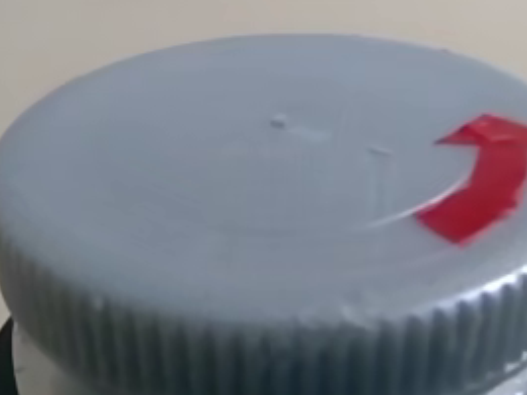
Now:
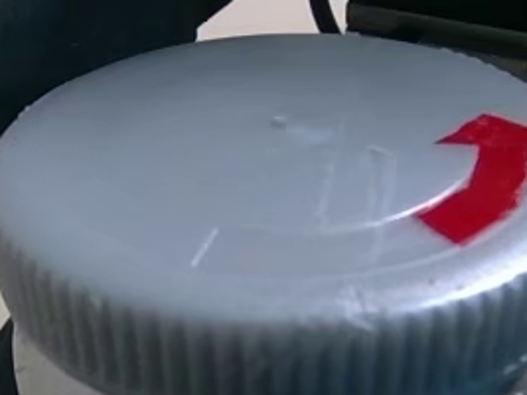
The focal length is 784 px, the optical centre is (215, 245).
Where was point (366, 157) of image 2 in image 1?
moved
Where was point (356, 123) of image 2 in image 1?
moved
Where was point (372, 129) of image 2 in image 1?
moved
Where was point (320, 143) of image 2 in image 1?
moved
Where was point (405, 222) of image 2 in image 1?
moved
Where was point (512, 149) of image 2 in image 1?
on the gripper
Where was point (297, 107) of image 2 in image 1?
moved
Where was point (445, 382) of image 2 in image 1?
on the gripper
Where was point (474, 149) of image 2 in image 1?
on the gripper
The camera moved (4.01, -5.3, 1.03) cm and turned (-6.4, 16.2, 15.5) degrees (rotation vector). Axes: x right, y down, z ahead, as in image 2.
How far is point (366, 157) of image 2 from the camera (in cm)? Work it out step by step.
Match in image 1: it moved, so can't triangulate
Estimated depth ≈ 7.5 cm
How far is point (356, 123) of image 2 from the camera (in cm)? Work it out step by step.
Match in image 1: it moved, so can't triangulate
Estimated depth ≈ 8.1 cm
